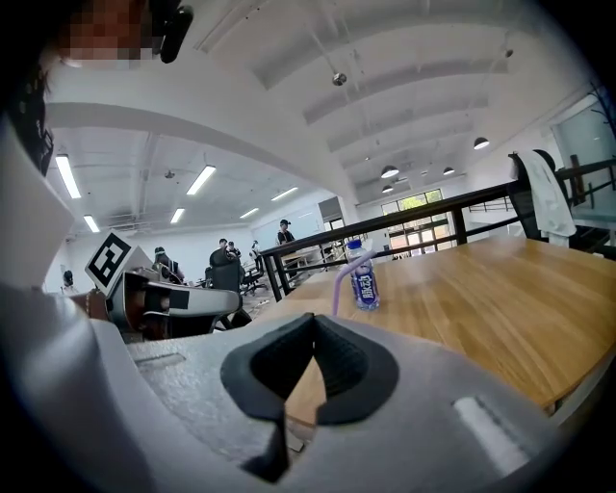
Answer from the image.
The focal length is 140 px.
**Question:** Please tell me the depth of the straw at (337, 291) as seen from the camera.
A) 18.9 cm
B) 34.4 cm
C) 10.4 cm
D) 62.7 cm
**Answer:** A

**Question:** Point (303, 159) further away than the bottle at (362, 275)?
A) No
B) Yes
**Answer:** B

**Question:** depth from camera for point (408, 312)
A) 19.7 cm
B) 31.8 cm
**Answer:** B

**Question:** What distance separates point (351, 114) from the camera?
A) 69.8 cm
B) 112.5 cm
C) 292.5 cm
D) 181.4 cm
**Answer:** C

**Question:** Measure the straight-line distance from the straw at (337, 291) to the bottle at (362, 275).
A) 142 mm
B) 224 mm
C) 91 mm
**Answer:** B

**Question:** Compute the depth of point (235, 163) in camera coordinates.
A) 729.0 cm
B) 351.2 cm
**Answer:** B

